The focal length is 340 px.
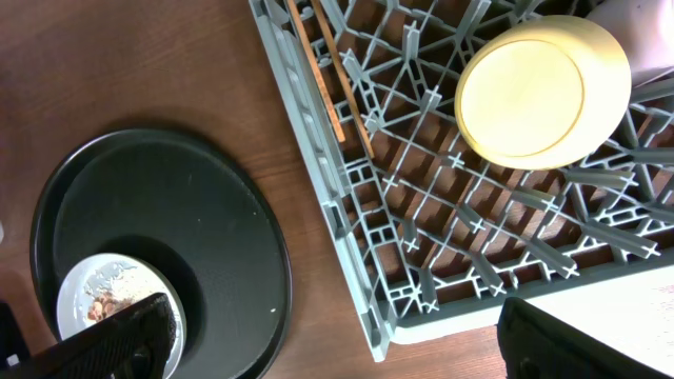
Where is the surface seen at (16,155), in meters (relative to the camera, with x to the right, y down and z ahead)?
(-0.435, -0.046, 0.464)

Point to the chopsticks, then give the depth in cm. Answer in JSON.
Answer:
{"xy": [345, 83], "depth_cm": 34.0}

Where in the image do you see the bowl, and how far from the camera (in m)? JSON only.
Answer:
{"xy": [542, 90], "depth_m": 0.231}

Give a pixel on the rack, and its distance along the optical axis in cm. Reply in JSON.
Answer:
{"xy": [330, 201], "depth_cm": 27.4}

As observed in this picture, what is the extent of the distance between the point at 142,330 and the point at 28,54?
21.59 inches

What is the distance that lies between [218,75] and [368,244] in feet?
0.841

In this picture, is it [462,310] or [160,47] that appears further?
[160,47]

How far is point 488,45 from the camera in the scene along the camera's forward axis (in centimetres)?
25.1

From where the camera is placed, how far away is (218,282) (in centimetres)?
41.8

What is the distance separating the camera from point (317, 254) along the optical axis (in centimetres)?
39.1

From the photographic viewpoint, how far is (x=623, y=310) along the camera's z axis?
33.2 centimetres

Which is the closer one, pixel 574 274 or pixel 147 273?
pixel 574 274

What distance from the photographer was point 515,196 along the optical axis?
330 millimetres

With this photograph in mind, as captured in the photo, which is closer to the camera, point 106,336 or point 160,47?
point 106,336

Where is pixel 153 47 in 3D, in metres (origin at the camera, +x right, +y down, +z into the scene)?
(-0.216, -0.169, 0.406)

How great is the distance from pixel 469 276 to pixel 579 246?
10.5 centimetres

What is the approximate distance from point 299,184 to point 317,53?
14.1 cm

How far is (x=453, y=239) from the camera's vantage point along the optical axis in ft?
1.161

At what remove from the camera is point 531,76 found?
23.3cm

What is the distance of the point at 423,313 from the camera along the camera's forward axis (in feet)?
1.180
